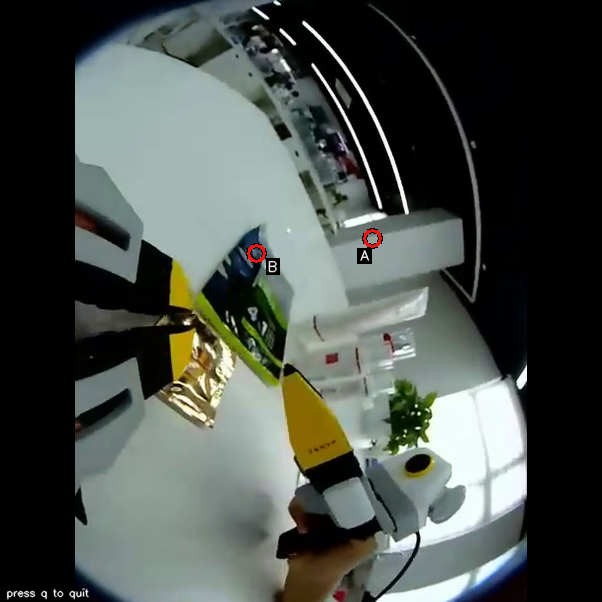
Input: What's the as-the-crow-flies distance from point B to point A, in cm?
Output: 253.6 cm.
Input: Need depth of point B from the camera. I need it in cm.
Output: 23.3 cm.
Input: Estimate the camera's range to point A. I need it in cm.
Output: 246.1 cm.
